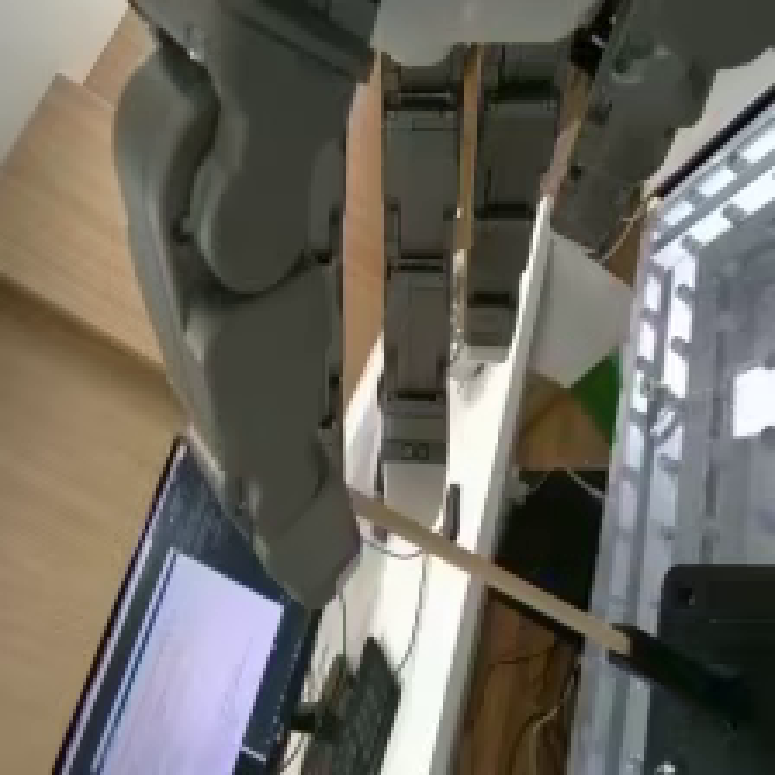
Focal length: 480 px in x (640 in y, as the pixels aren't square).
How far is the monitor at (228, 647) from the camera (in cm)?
77.9
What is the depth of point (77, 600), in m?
2.181
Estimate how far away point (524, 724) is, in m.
1.391
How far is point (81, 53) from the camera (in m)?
2.665
